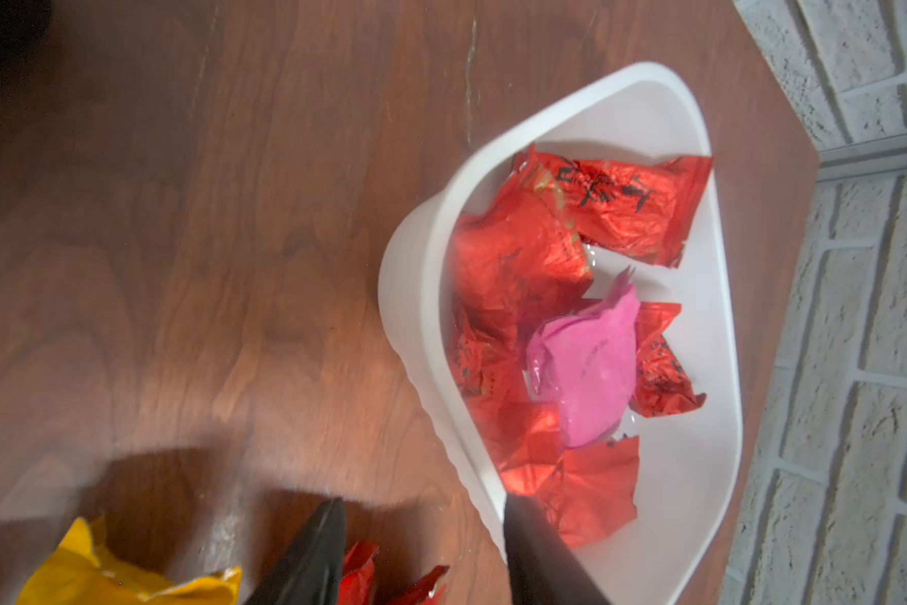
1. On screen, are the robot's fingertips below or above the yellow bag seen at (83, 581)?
above
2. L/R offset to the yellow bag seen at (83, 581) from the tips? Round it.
left by 10 cm
